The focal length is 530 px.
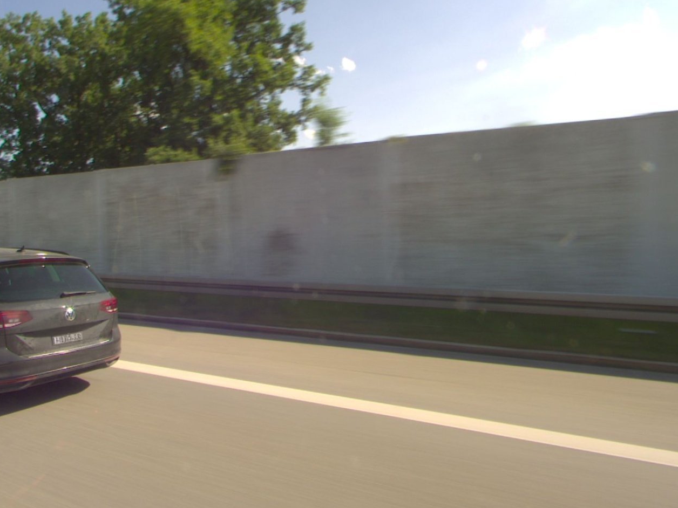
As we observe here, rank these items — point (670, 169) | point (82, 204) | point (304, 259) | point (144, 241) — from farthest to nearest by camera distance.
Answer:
point (82, 204), point (144, 241), point (304, 259), point (670, 169)

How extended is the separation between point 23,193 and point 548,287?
47.0 feet

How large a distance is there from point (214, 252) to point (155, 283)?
6.56 ft

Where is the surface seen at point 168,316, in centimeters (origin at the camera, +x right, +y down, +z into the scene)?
(-133, 47, 404)

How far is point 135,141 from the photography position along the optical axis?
39783mm

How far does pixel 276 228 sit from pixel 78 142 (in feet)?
136

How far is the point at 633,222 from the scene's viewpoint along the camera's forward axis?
8774 millimetres

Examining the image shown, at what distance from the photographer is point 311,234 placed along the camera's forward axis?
36.3ft

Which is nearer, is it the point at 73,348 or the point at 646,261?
the point at 73,348

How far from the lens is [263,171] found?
1144 centimetres

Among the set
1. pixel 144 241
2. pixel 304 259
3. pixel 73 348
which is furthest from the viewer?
pixel 144 241

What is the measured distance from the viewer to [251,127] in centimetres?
3572

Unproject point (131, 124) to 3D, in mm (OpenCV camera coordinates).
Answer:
(-15868, -9526, 38773)

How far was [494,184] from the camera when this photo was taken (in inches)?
375

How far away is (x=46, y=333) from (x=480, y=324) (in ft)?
20.4

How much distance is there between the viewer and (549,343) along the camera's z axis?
24.0 feet

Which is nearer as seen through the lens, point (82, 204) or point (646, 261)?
point (646, 261)

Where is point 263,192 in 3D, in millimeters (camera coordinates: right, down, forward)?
(-1675, -1294, 11459)

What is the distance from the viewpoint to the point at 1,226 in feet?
51.0

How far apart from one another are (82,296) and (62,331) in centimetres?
29

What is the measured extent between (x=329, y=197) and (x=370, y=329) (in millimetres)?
3471

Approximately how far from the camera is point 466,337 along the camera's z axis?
7.68 meters

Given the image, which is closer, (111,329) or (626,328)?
(111,329)
